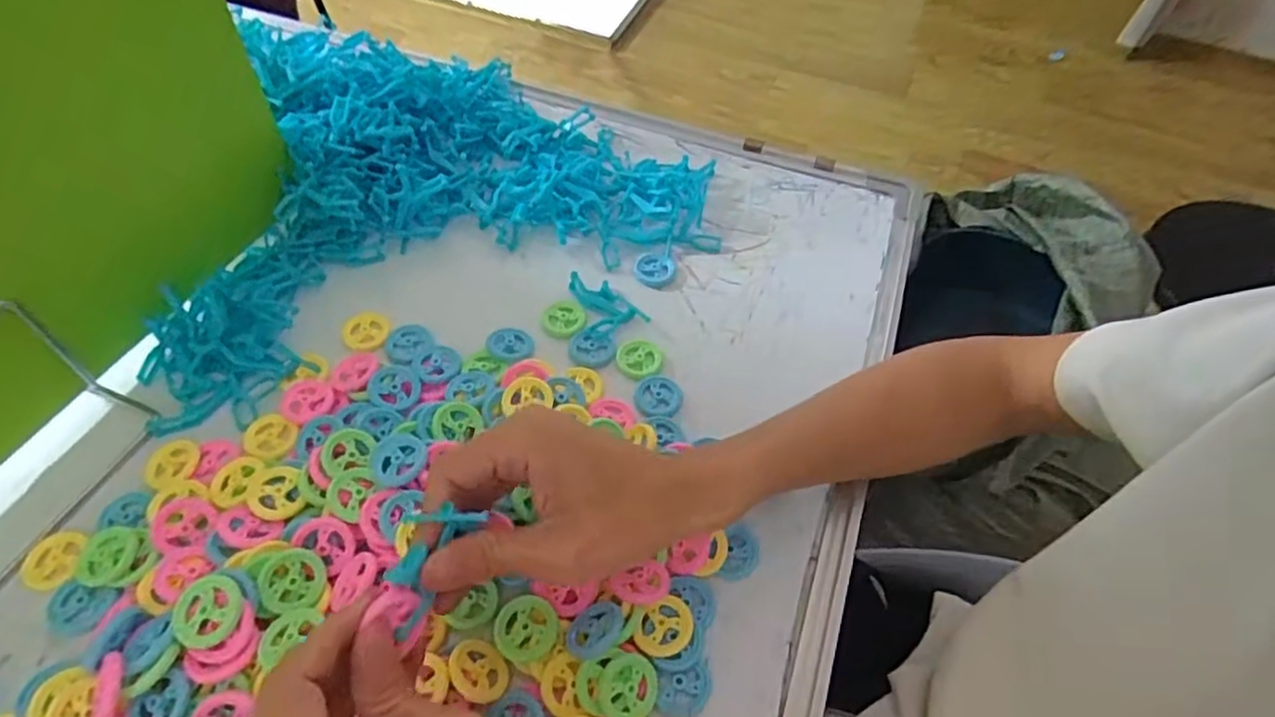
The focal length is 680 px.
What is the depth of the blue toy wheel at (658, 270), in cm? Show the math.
Opposite edges: (633, 270), (677, 270)
Actual span ≈ 3.1 cm
Span in pixels = 677 - 633 = 44 px
Distance = focal length * actual span / span in pixels = 680 * 3.1 / 44 = 47.9 cm
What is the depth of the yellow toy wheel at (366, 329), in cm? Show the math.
Opposite edges: (341, 331), (390, 331)
Actual span ≈ 3.2 cm
Span in pixels = 390 - 341 = 49 px
Distance = focal length * actual span / span in pixels = 680 * 3.2 / 49 = 44.4 cm
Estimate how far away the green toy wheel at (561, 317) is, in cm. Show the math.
Opposite edges: (540, 319), (588, 319)
Actual span ≈ 3.2 cm
Span in pixels = 588 - 540 = 48 px
Distance = focal length * actual span / span in pixels = 680 * 3.2 / 48 = 45.3 cm
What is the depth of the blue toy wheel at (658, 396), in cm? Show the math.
Opposite edges: (633, 396), (683, 396)
Actual span ≈ 3.1 cm
Span in pixels = 683 - 633 = 50 px
Distance = focal length * actual span / span in pixels = 680 * 3.1 / 50 = 42.2 cm
